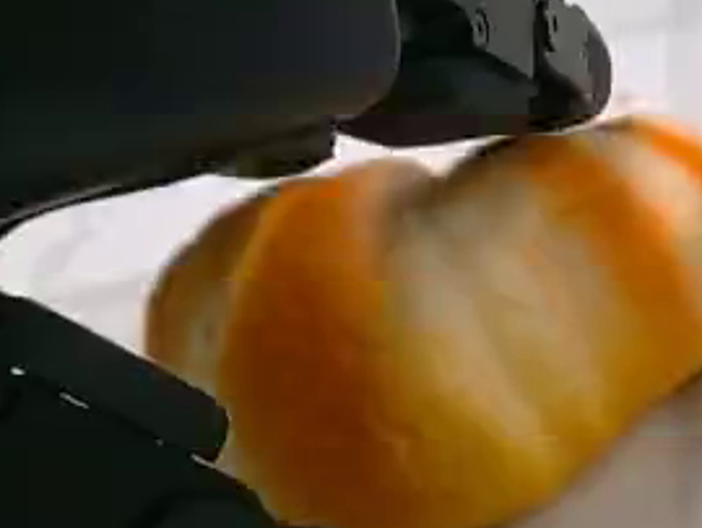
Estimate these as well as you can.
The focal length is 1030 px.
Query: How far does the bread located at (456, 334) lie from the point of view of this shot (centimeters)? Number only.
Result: 14.3
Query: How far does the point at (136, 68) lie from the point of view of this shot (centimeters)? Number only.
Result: 7.1
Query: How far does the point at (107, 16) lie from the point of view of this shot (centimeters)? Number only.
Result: 7.0
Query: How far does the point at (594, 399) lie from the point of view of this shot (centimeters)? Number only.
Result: 14.8
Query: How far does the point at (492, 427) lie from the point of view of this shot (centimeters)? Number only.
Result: 14.2
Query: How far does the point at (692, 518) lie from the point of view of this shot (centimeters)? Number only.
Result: 14.2
